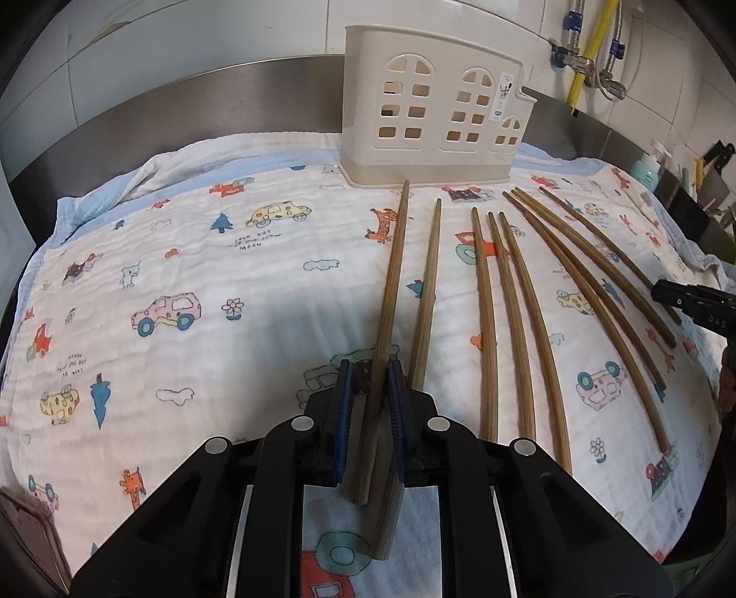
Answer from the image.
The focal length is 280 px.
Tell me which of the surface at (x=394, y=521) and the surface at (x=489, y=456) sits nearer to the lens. the surface at (x=489, y=456)
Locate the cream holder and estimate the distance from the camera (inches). (x=433, y=111), 7.5 inches
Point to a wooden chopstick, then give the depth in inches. (x=389, y=295), 6.2 inches
